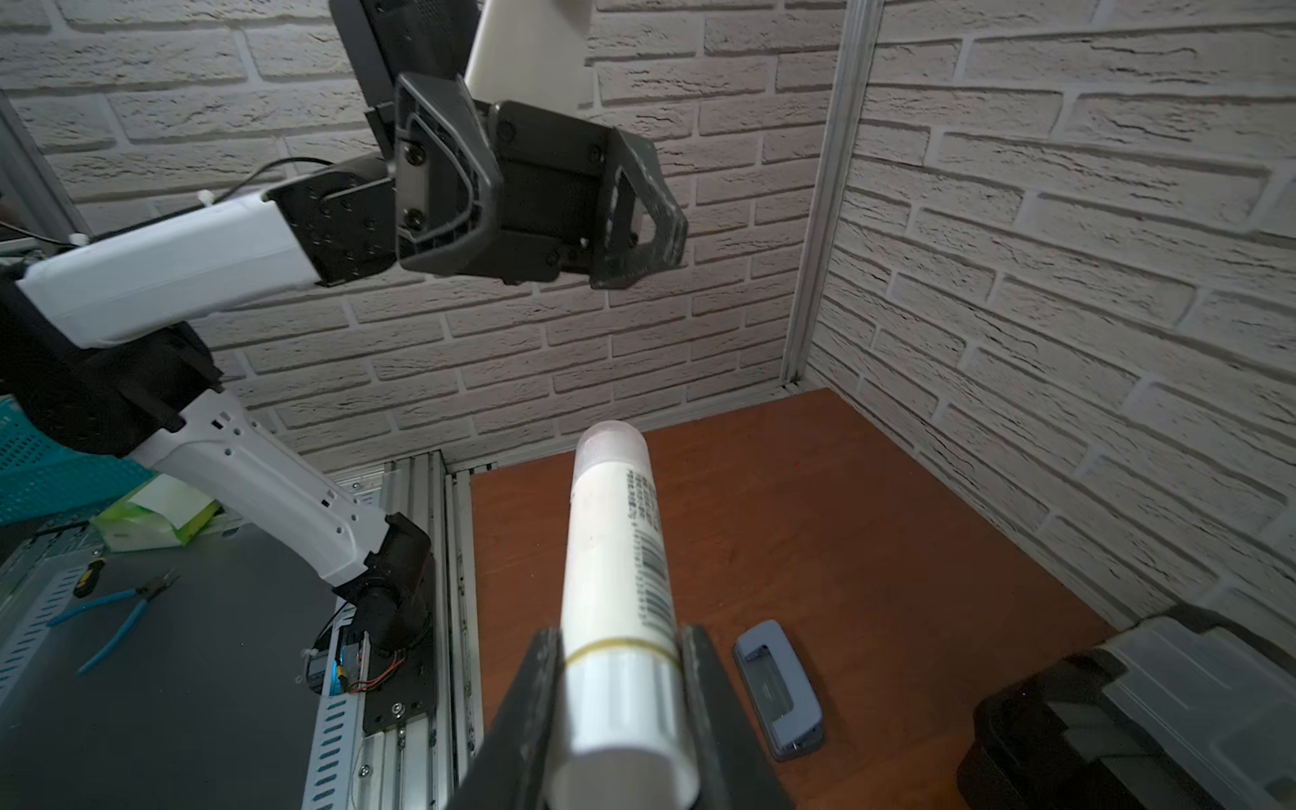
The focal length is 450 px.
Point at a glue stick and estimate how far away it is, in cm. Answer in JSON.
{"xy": [623, 761], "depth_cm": 6.7}
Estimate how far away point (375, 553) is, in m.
0.471
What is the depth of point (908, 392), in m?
0.752
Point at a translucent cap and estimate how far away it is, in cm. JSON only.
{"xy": [609, 443], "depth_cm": 15.1}
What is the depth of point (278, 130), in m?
0.525
